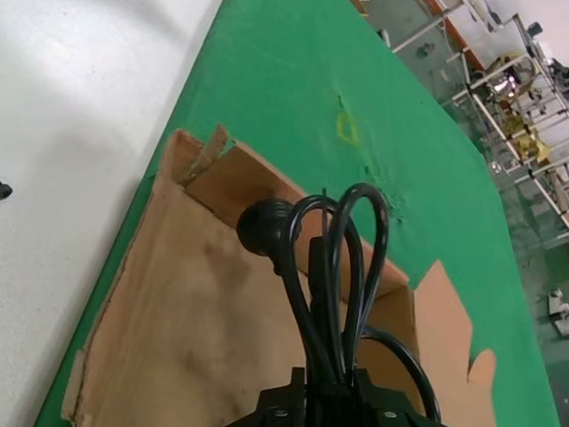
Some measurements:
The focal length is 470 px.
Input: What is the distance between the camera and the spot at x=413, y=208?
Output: 53.3 cm
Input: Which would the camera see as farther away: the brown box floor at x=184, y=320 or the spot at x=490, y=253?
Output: the spot at x=490, y=253
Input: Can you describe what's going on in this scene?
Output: The camera looks down at an open cardboard box on a green surface, next to a white area on the left. Looped black cables and a dark rounded object appear in front of the box. In the upper right background there are metal rails and assorted clutter on a grey floor.
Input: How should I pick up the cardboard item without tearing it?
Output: Lift it gently, supporting it from underneath.
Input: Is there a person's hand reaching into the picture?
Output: No, no hand is visible.
